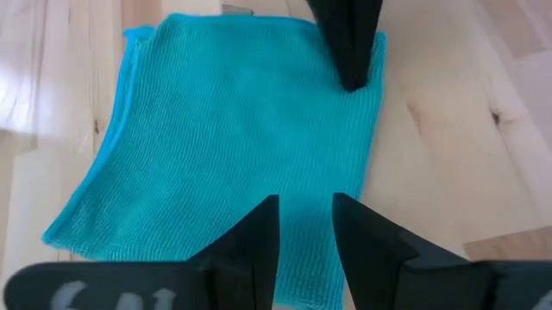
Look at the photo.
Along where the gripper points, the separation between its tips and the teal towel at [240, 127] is 51 mm.
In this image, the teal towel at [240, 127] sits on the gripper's left.
